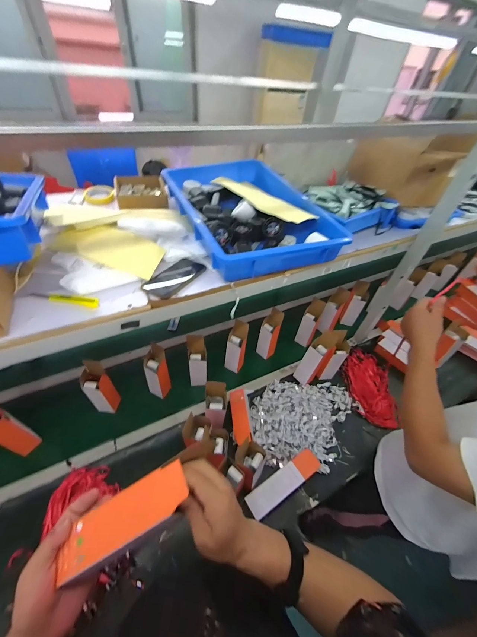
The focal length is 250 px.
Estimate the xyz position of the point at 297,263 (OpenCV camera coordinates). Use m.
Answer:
(0.152, -0.143, 0.648)

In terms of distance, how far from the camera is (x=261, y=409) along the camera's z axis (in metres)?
0.913

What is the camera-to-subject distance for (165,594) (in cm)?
60.4

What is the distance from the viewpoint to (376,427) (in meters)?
0.928

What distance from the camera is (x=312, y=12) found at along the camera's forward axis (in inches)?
36.44

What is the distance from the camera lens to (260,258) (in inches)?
22.83

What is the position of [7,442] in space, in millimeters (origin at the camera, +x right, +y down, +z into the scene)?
(-678, 364, 736)

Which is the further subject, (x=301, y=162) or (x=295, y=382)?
(x=295, y=382)

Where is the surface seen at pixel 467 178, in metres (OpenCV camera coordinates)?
(0.656, -0.399, 0.719)

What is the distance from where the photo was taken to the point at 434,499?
558 mm

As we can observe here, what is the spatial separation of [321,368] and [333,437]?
25.4 centimetres

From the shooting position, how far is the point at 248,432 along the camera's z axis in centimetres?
79.4

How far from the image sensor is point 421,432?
0.496 meters

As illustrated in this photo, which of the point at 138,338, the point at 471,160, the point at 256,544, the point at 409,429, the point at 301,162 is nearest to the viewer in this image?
the point at 256,544

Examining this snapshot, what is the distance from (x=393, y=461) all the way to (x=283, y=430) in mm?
321

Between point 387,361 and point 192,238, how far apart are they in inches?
39.64

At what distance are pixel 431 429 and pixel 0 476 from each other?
1215 millimetres

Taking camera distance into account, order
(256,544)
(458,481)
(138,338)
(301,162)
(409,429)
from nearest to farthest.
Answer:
(256,544) → (458,481) → (409,429) → (301,162) → (138,338)

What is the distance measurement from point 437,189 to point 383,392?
2.499 ft

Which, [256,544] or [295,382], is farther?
[295,382]

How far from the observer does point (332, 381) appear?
3.462 ft

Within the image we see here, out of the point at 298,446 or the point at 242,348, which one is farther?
the point at 242,348

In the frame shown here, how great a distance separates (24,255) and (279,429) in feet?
2.702
